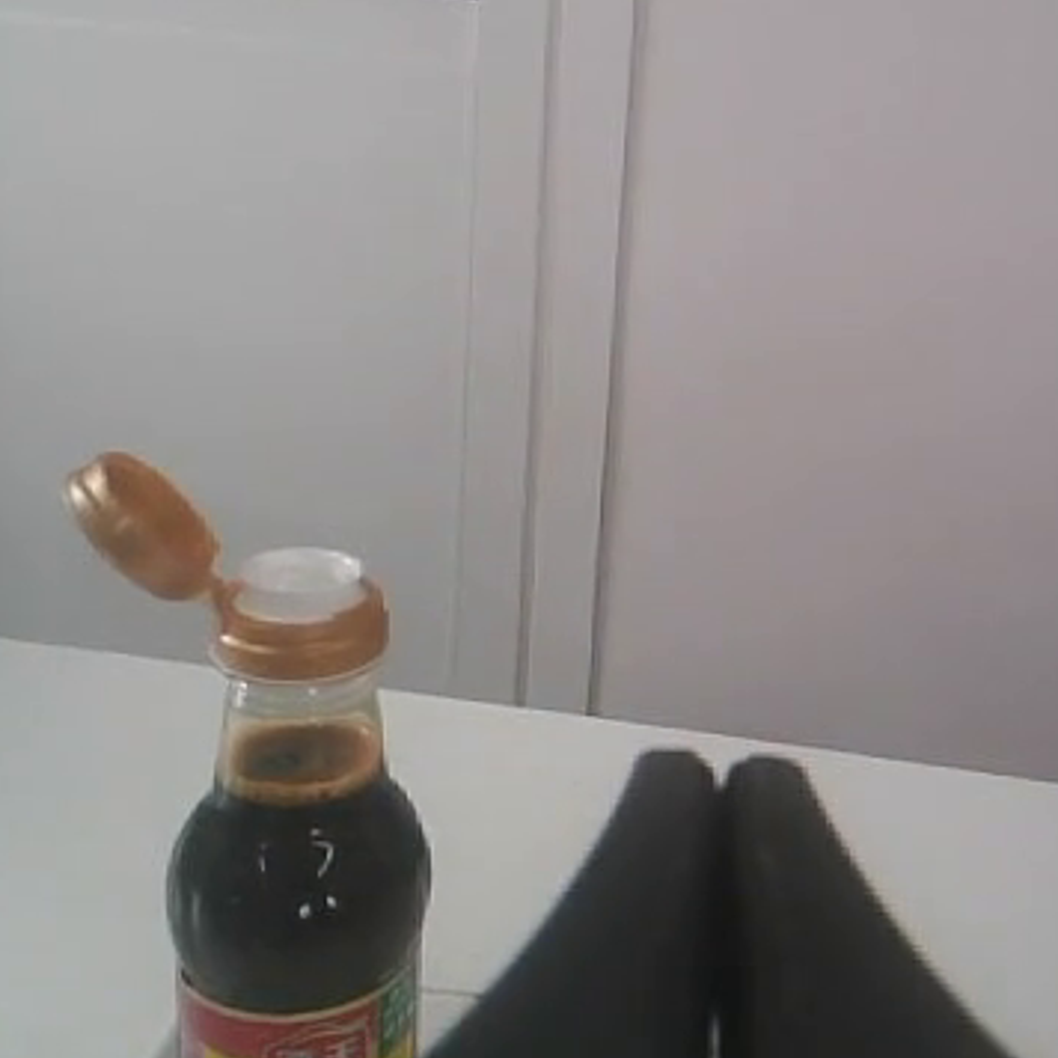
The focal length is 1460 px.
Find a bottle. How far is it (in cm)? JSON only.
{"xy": [304, 940], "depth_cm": 36.2}
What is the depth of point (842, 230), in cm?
117.6
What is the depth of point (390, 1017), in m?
0.38
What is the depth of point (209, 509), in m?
1.33
